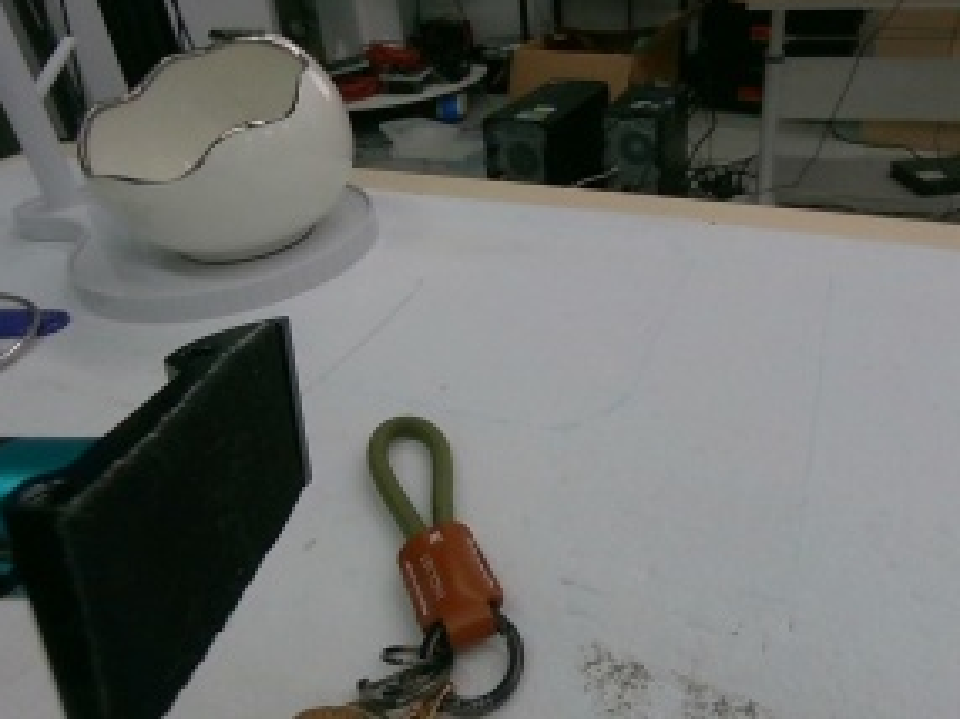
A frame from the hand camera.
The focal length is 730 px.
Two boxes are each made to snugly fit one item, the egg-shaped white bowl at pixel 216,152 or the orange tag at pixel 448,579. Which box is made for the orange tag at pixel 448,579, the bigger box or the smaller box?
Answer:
the smaller box
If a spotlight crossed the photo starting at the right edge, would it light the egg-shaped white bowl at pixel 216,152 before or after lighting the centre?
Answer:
after
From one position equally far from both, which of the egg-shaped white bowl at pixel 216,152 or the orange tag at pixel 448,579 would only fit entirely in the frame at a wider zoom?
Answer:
the egg-shaped white bowl
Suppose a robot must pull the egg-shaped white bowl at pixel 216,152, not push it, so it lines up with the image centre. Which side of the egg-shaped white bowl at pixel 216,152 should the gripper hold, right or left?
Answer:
right
